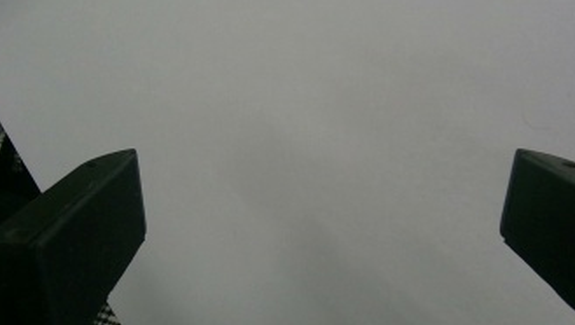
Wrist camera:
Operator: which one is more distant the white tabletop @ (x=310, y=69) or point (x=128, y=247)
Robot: The white tabletop @ (x=310, y=69).
